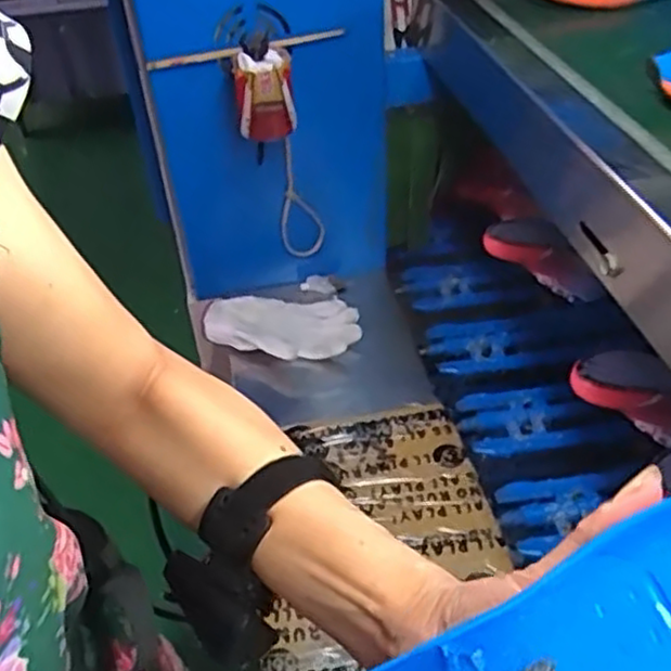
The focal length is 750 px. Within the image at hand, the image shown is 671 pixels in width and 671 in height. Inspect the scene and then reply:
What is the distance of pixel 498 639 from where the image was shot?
0.885ft

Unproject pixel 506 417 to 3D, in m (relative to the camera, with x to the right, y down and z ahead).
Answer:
(0.200, 0.097, 0.886)

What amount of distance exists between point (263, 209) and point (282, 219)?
28 millimetres

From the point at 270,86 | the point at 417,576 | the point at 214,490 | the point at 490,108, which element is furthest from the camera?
the point at 270,86

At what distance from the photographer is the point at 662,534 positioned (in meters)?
0.26

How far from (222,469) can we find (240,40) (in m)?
0.63

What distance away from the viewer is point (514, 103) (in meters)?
0.64

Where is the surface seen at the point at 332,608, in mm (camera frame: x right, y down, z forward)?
(-2, 126, 343)

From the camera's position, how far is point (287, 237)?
1.01 m

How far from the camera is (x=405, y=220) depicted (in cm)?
108.1

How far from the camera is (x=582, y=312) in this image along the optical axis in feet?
3.34

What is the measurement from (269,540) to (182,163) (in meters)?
0.71

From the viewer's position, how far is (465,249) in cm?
113.5

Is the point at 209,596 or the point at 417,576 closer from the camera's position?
the point at 417,576

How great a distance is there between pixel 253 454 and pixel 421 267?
30.52 inches

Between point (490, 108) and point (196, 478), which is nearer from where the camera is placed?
point (196, 478)

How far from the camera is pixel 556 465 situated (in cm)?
84.1

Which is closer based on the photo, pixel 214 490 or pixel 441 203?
pixel 214 490

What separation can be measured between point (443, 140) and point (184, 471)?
760mm

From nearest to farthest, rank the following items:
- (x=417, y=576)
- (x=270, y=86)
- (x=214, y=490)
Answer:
(x=417, y=576) < (x=214, y=490) < (x=270, y=86)

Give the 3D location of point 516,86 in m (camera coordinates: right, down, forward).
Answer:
(0.150, -0.206, 0.630)

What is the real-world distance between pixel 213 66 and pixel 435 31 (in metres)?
0.27

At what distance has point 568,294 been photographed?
102.2cm
